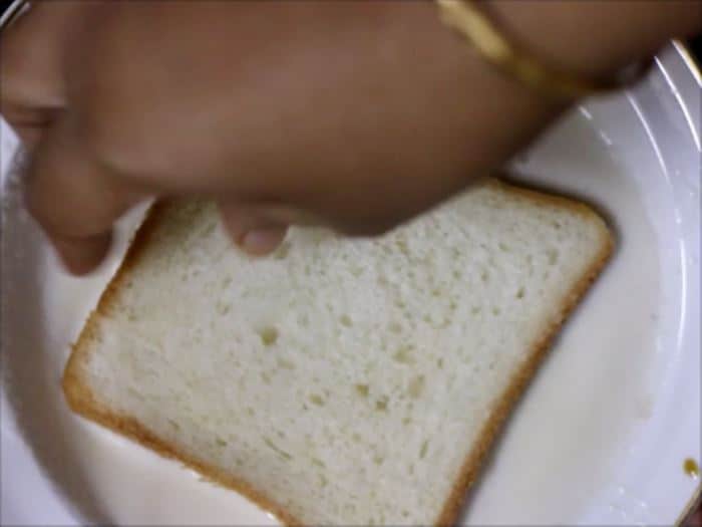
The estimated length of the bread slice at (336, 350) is 12 centimetres.
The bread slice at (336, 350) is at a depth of 31 centimetres.
